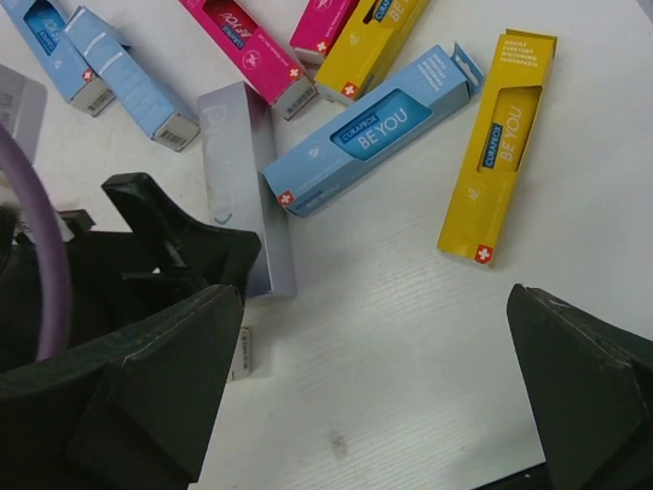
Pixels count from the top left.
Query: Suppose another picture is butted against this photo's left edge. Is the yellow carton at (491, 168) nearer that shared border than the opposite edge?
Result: no
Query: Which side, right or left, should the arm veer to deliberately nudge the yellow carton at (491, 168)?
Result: right
